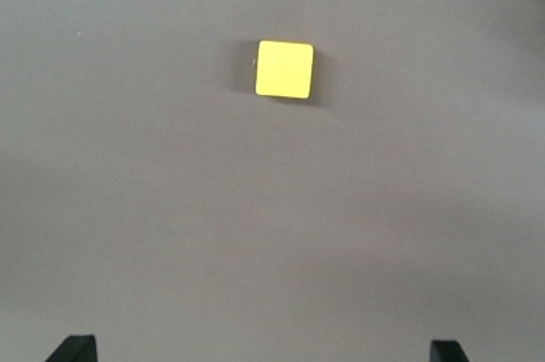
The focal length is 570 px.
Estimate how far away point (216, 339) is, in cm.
62.6
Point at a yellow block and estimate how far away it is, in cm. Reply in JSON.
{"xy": [284, 62], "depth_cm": 52.2}
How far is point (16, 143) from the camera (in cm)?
57.6
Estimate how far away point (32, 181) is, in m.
0.58
